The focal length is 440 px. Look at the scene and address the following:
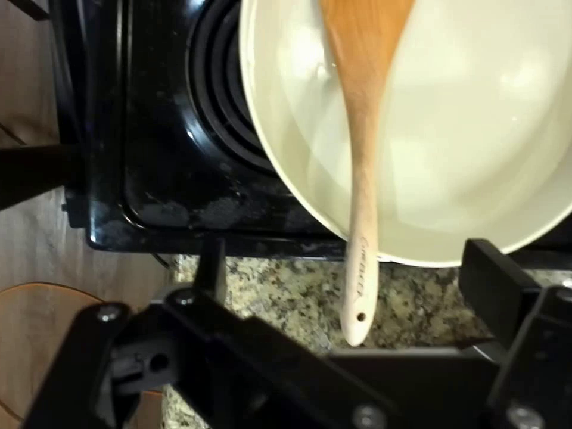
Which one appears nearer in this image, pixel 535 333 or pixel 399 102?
pixel 535 333

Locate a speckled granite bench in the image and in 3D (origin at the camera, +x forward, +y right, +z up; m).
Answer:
(286, 298), at (0.427, 0.000, -0.082)

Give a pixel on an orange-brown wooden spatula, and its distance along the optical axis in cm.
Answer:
[363,120], 29.1 cm

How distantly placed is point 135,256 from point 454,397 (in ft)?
4.21

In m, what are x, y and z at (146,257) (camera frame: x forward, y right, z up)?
(1.281, -0.416, -0.129)

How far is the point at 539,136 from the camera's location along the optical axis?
365mm

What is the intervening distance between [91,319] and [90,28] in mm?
270

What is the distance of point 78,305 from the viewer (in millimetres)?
1245

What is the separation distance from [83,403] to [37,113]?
125.9cm

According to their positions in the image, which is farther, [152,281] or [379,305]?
[152,281]

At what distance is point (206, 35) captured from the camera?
0.32 meters

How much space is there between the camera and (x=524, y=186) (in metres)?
0.36

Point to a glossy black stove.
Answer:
(155,149)

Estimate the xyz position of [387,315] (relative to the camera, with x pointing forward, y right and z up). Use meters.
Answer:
(0.452, 0.103, -0.103)

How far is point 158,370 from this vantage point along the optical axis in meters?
0.11

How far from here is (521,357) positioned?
0.09 m

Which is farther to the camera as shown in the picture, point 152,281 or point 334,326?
point 152,281

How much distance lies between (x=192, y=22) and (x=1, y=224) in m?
1.13

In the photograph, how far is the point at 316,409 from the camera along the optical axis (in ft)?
0.23

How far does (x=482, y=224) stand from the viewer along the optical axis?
354mm
